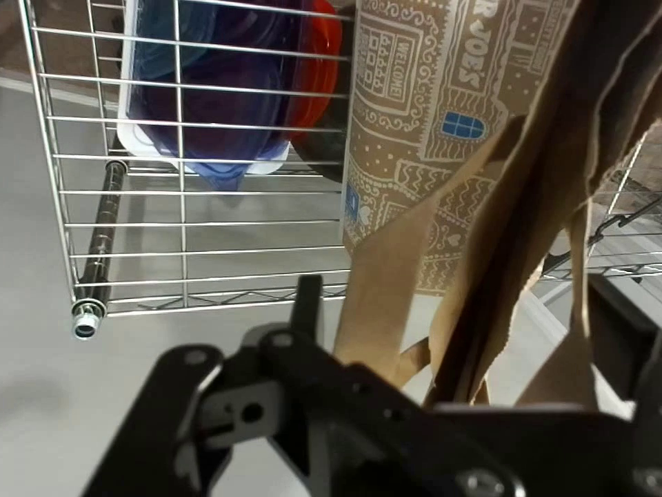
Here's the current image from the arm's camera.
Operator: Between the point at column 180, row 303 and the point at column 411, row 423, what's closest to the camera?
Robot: the point at column 411, row 423
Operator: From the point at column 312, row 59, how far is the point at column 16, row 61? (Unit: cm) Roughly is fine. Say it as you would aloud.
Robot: ninety-nine centimetres
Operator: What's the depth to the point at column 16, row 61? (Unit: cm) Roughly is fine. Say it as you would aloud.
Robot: one hundred twenty-two centimetres
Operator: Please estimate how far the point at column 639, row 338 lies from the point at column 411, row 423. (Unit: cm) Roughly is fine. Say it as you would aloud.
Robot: eight centimetres
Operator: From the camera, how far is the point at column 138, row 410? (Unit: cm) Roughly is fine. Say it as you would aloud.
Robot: ten centimetres
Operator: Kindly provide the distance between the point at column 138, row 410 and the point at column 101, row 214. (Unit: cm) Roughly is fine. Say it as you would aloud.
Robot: fifty-four centimetres
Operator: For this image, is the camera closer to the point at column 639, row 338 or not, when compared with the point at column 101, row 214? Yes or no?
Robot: yes
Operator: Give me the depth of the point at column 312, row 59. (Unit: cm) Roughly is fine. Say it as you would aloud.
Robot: fifty-six centimetres
